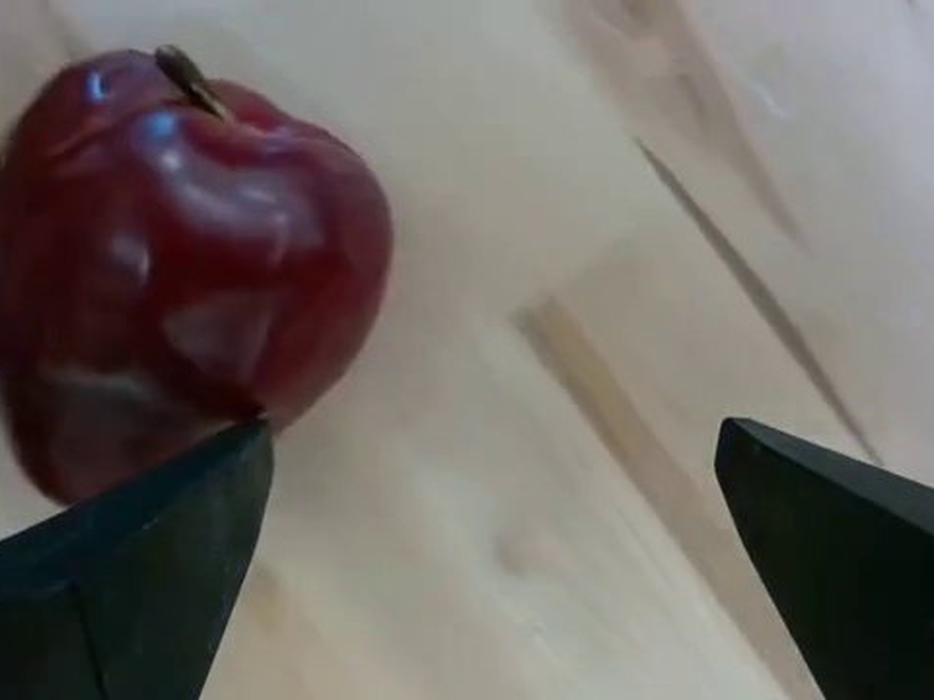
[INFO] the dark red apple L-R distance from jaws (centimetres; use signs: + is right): -4.9
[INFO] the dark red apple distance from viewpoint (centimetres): 9.3
